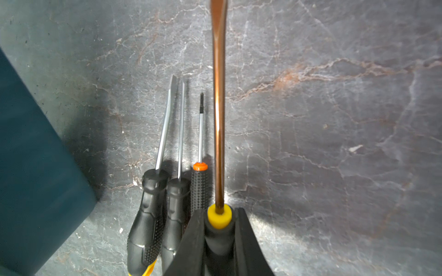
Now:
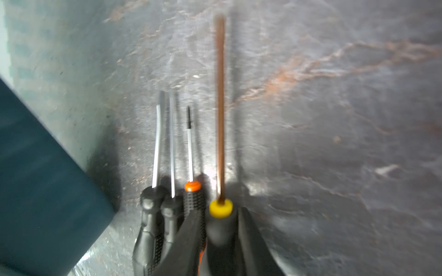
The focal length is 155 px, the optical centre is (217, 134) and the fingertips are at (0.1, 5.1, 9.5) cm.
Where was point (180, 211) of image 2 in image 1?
[187, 190]
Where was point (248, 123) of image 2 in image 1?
[257, 112]
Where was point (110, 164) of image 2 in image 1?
[93, 149]
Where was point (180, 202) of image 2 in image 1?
[186, 182]
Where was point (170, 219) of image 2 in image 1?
[176, 197]
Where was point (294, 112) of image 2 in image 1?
[296, 104]
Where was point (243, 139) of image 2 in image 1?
[252, 125]
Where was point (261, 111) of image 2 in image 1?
[269, 102]
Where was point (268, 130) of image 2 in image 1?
[274, 118]
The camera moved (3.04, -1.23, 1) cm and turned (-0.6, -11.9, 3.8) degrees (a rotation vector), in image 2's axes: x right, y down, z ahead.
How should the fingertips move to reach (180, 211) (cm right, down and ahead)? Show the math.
Same point in image 1: (187, 190)
Lens distortion: small
Without the rotation = (187, 190) rotated by (0.6, 11.9, -3.8) degrees = (223, 188)
Parallax in x = 223 - 180 = 43 px
Pixels from centre = 223 - 217 = 6 px
Depth = (focal length * move right - pixels from centre * move ahead) / parallax = (155 * 3.04 - 6 * 1) / 43 = (471.2 - 6) / 43 = 465.2 / 43 = 10.8 cm
Right of the camera ~ -2.6 cm
Down from the camera ~ 5.0 cm
From the fingertips = (right, down, depth) - fingertips = (-2.6, 5.0, 10.8) - (0.1, 5.1, 9.5) = (-2.7, -0.1, 1.3) cm
Between the fingers? maybe
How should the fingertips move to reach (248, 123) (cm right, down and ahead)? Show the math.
Same point in image 1: (257, 112)
Lens distortion: small
Without the rotation = (257, 112) rotated by (0.6, 11.9, -3.8) degrees = (292, 105)
Parallax in x = 292 - 248 = 44 px
Pixels from centre = 292 - 217 = 75 px
Depth = (focal length * move right - pixels from centre * move ahead) / parallax = (155 * 3.04 - 75 * 1) / 44 = (471.2 - 75) / 44 = 396.2 / 44 = 9.0 cm
Right of the camera = (x - centre x) * depth / focal length = (248 - 217) * 9.0 / 155 = 1.8 cm
Down from the camera = (y - centre y) * depth / focal length = (123 - 134) * 9.0 / 155 = -0.6 cm
From the fingertips = (right, down, depth) - fingertips = (1.8, -0.6, 9.0) - (0.1, 5.1, 9.5) = (1.7, -5.7, -0.5) cm
Between the fingers? no
